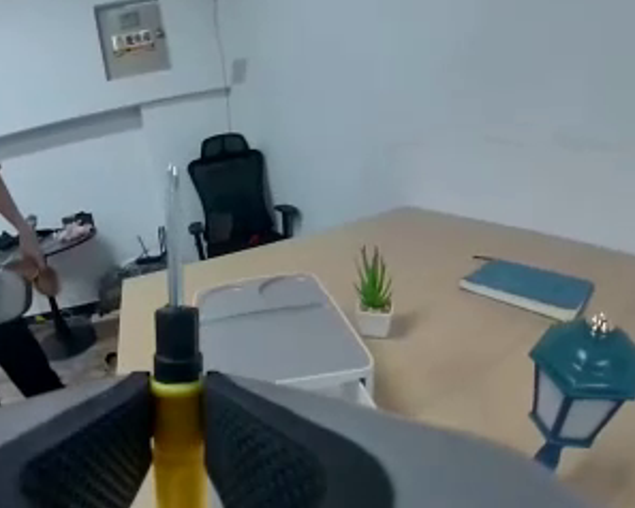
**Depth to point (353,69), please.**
approximately 1.22 m

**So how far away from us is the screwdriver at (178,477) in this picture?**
approximately 0.10 m

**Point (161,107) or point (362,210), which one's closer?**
point (362,210)

